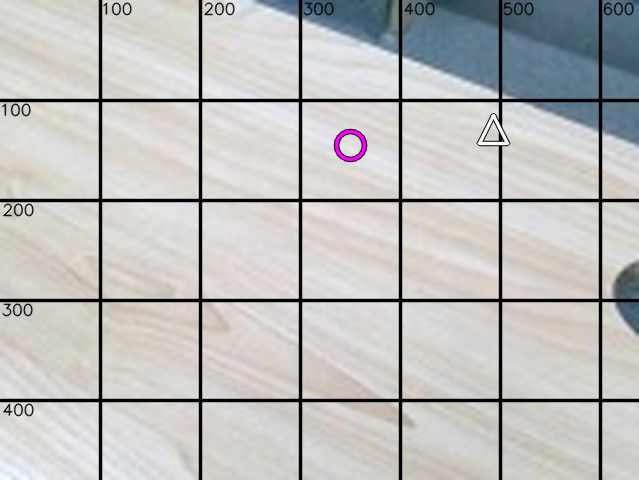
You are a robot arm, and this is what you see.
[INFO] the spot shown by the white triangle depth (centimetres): 38.8
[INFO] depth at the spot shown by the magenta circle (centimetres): 37.1
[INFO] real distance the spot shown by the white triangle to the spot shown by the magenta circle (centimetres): 6.6
